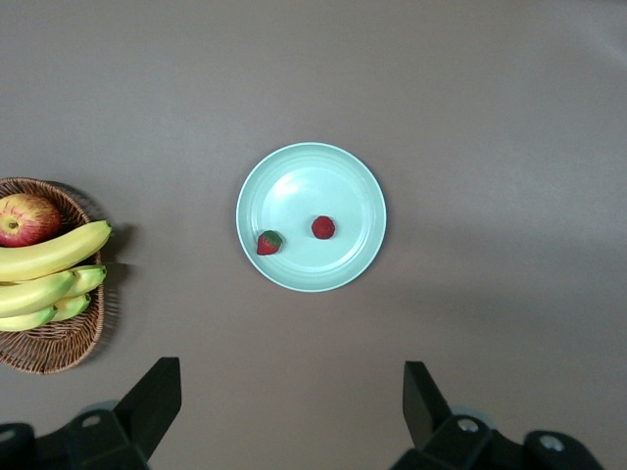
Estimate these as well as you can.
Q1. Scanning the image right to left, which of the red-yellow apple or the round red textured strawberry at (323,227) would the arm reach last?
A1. the red-yellow apple

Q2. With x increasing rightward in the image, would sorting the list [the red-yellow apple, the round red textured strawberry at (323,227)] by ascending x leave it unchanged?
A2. yes

